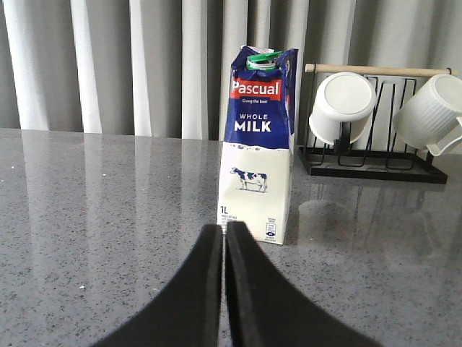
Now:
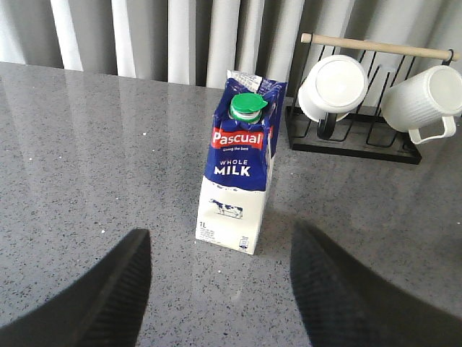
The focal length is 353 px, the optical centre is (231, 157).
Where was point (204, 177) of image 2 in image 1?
[224, 142]
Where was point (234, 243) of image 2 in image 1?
[260, 231]
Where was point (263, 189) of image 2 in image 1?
[287, 146]
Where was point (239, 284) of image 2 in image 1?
hidden
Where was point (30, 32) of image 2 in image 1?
[57, 102]
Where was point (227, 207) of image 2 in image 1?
[249, 176]
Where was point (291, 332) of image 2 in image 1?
[339, 306]
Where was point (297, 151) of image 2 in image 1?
[315, 176]
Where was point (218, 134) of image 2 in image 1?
[236, 83]
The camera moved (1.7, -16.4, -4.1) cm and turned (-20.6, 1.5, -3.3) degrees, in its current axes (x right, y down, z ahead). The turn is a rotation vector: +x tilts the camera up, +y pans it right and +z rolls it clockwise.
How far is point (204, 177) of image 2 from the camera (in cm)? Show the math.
Same point in image 1: (224, 142)
Lens distortion: small
Corrected for the turn = (224, 142) rotated by (20.6, -1.5, 3.3) degrees = (219, 6)
Parallax in y = 6 − 177 = -171 px
Pixels from centre = 6 − 157 = -151 px
Depth = (focal length × move down − pixels from centre × move ahead) ÷ parallax = (353 × (-16.4) − (-151) × (-4.1)) ÷ (-171) = (-5789.2 − 619.1) ÷ (-171) = -6408.3 ÷ (-171) = 37.5 cm
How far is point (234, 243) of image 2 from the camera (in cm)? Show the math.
Same point in image 1: (260, 231)
Lens distortion: small
Corrected for the turn = (260, 231) rotated by (20.6, -1.5, 3.3) degrees = (250, 104)
Parallax in y = 104 − 243 = -139 px
Pixels from centre = 104 − 157 = -53 px
Depth = (focal length × move down − pixels from centre × move ahead) ÷ parallax = (353 × (-16.4) − (-53) × (-4.1)) ÷ (-139) = (-5789.2 − 217.3) ÷ (-139) = -6006.5 ÷ (-139) = 43.2 cm
